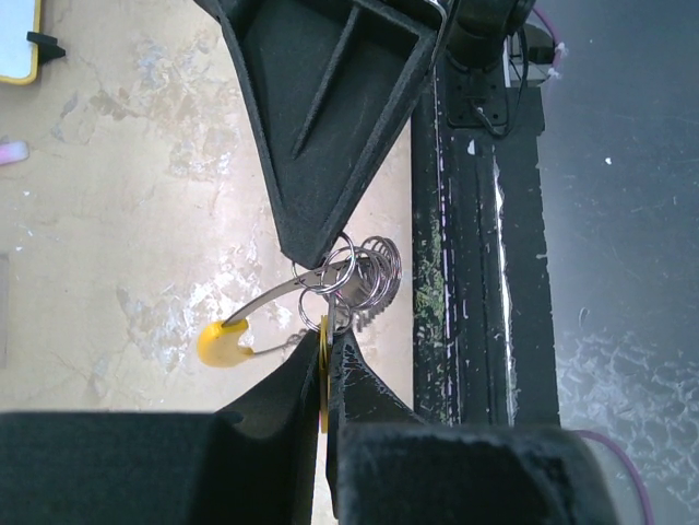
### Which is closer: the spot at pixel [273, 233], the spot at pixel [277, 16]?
spot at pixel [277, 16]

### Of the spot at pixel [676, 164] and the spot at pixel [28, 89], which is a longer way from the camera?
spot at pixel [28, 89]

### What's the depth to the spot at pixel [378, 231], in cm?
48.6

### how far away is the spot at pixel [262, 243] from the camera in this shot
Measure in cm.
49.0

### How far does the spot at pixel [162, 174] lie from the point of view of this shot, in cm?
51.8

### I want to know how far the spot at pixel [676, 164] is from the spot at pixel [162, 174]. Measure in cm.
60.1

